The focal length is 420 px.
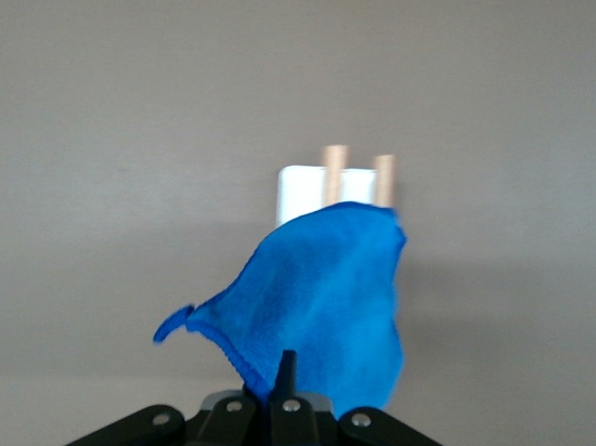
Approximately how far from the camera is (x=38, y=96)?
0.414 meters

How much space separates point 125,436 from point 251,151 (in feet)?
1.117

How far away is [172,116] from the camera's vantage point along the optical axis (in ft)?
1.373

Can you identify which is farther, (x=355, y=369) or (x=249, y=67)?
(x=249, y=67)

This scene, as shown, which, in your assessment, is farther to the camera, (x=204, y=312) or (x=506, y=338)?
(x=506, y=338)

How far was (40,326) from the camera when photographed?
40.9 centimetres

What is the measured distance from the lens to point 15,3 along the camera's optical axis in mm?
415

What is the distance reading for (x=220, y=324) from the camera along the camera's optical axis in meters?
0.185

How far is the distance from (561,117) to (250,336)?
0.415 meters

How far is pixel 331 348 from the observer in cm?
23.4

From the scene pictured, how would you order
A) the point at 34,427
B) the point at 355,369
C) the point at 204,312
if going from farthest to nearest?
the point at 34,427 > the point at 355,369 > the point at 204,312

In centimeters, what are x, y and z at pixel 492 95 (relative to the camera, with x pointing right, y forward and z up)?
(20.0, 43.1, 13.1)

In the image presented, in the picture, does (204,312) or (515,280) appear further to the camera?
(515,280)

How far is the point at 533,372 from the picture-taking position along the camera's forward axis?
426mm

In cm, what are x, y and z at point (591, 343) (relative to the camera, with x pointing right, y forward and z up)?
(30.5, 42.9, -12.6)

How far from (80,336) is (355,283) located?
1.004ft

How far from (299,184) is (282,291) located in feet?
0.684

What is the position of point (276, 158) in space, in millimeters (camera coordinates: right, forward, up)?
(-21, 422, 64)

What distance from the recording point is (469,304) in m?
0.425

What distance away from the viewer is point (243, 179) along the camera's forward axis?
42.0 cm

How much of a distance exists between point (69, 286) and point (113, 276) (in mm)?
43

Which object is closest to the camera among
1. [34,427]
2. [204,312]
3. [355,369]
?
[204,312]

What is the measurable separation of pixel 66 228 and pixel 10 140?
10.3 centimetres
